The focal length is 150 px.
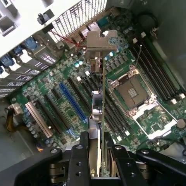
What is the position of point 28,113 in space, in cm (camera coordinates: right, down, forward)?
(-13.8, 4.4, 31.7)

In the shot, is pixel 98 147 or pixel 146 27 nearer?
pixel 98 147

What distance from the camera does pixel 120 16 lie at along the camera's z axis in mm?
321

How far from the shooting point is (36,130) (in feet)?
1.065

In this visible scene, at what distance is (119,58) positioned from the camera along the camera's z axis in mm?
324

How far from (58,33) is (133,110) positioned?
21.0 cm

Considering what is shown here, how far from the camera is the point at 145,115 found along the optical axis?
0.331 m

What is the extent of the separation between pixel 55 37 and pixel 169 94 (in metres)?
0.255

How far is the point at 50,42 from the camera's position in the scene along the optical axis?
256mm

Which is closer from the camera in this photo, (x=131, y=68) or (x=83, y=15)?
(x=83, y=15)

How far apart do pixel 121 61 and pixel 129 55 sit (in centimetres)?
2.3

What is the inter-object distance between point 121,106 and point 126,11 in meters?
0.198

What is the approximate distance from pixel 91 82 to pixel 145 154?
0.232 m

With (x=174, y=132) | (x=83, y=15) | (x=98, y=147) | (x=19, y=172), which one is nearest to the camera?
(x=19, y=172)

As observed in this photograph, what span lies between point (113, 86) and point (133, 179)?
25.5 cm

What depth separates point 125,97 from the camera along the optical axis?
32.6 centimetres

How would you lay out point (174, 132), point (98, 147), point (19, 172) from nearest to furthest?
point (19, 172), point (98, 147), point (174, 132)

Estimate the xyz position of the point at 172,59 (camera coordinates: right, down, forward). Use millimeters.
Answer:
(154, -65, 306)

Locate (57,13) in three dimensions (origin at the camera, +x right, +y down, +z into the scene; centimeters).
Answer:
(-4.1, -9.0, 17.1)

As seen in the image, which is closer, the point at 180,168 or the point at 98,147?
the point at 180,168

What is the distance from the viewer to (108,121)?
0.325 m

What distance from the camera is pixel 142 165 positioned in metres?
0.099

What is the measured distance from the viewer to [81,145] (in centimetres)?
11.2
